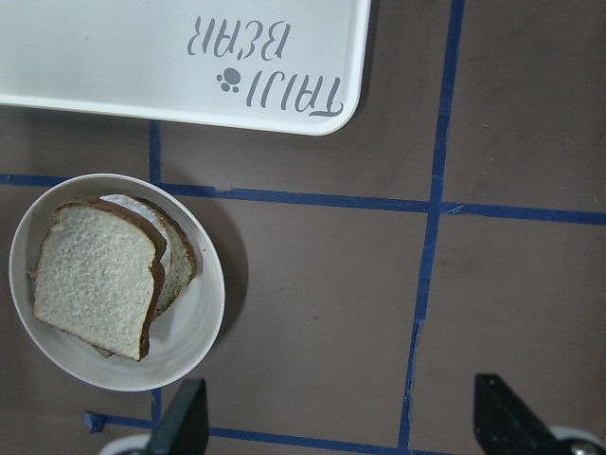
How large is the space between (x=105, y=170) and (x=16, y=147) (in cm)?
8.6

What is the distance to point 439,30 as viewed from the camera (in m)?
0.35

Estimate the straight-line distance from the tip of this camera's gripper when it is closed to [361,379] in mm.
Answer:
269

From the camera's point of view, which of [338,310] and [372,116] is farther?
[338,310]

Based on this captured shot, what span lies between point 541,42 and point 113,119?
35.8 cm

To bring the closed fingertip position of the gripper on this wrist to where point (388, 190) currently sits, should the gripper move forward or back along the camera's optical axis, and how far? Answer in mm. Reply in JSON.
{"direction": "forward", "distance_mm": 215}

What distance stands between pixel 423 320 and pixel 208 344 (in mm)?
193

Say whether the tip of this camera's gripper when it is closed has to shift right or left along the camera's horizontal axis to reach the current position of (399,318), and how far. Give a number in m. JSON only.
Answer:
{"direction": "right", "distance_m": 0.073}

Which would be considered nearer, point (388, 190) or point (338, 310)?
point (388, 190)

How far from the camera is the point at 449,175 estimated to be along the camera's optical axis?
0.37m

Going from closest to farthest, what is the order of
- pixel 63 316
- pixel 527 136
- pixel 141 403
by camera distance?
pixel 527 136
pixel 63 316
pixel 141 403

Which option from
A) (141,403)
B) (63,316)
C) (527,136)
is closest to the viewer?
(527,136)

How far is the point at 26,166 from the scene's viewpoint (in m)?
0.40

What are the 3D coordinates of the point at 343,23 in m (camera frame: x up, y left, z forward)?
(0.163, -0.030, 0.350)

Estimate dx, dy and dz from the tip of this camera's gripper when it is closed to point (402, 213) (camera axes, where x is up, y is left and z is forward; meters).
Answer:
(0.069, -0.072, 0.218)

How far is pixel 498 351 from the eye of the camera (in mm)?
394

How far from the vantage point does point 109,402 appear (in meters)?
0.45

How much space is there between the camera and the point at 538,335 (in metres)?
0.39

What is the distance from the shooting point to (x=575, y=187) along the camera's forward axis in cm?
36.0

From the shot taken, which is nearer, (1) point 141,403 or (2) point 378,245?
(2) point 378,245

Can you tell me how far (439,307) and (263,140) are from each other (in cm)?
21.3

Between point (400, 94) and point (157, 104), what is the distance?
0.20 m

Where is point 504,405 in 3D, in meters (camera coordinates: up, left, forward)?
(-0.050, -0.056, 0.124)

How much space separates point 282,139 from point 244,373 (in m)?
0.22

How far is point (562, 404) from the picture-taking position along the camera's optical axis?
39.8 cm

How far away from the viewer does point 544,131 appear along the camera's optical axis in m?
0.35

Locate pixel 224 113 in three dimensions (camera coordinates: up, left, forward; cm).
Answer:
(9.7, 6.8, 37.3)
